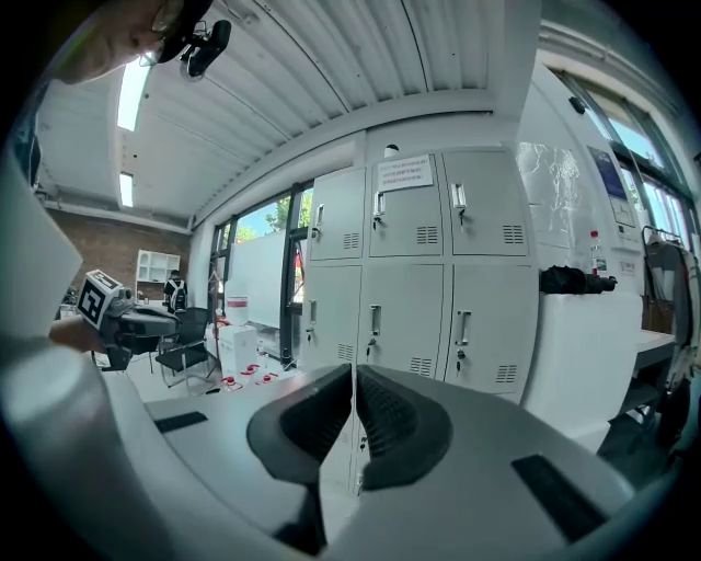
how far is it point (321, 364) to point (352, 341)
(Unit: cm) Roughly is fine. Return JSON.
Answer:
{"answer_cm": 20}
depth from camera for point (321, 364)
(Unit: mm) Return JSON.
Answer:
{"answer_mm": 701}
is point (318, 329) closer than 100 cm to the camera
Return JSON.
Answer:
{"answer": true}
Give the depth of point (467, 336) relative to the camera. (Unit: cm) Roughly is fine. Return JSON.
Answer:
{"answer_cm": 46}
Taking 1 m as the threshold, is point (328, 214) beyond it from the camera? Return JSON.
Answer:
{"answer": false}
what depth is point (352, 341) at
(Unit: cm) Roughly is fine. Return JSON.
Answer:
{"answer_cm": 64}
